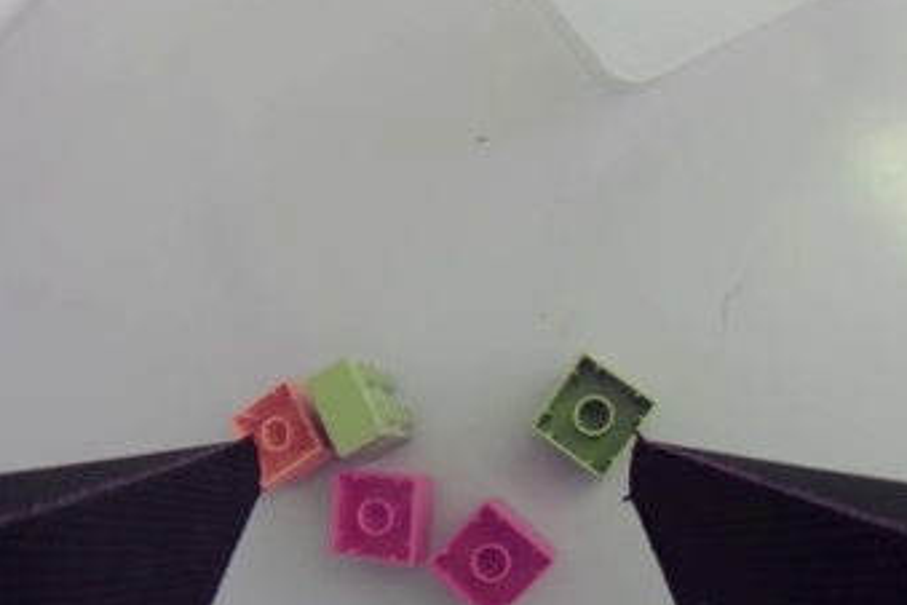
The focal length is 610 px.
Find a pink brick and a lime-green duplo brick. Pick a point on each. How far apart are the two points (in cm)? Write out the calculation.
Pink brick: at (496, 555), depth ≈ 18.9 cm
Lime-green duplo brick: at (357, 408), depth ≈ 20.5 cm
Gap in the image plane ≈ 6.7 cm
Depth gap = 20.5 - 18.9 = 1.6 cm
Straight-line distance = √(gap in the image plane² + depth gap²) = √(6.7² + 1.6²) = 6.9 cm
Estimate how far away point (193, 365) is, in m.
0.264
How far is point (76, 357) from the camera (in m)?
0.289
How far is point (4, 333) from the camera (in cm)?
31.5
